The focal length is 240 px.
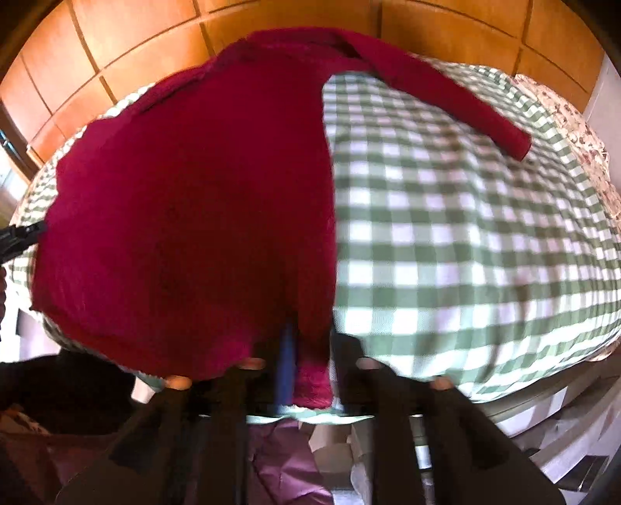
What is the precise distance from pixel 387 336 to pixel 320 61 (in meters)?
0.356

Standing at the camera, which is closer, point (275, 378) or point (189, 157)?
point (275, 378)

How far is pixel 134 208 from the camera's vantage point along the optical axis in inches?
6.44

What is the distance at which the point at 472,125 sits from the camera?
0.230 m

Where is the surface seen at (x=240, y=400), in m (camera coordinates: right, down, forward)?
(-0.021, 0.041, 0.061)

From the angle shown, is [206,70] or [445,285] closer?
[445,285]

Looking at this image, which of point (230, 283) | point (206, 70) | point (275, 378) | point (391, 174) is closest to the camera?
point (275, 378)

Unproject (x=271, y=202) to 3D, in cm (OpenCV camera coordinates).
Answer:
(-2.7, -3.8, 15.5)

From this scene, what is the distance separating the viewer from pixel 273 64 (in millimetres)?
261

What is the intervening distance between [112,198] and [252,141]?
15.0 cm

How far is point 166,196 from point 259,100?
14.1cm

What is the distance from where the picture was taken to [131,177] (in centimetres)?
17.8

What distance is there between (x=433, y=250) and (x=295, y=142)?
13.5 cm

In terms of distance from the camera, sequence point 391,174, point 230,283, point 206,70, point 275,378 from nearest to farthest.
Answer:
1. point 275,378
2. point 230,283
3. point 391,174
4. point 206,70

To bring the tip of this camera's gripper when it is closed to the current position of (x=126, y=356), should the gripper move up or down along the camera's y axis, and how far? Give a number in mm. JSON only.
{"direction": "down", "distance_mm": 29}

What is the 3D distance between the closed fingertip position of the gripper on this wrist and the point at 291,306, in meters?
0.018

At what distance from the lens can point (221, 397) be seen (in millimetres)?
61

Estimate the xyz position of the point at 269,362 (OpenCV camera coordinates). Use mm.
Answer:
(-16, 37, 81)

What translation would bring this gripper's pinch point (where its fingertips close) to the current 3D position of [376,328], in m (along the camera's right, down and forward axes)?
(0.040, 0.008, 0.021)

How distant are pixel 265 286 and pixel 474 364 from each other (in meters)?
0.162

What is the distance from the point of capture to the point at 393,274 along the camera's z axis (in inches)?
6.22

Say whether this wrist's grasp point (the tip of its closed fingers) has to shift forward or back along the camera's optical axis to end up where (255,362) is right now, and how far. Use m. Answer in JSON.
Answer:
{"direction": "back", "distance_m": 0.049}

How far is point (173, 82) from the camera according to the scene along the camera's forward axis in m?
0.247

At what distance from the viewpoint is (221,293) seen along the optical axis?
140mm

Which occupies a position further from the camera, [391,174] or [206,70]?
[206,70]

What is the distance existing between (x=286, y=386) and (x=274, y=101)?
0.809 feet

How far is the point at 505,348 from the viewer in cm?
13.5
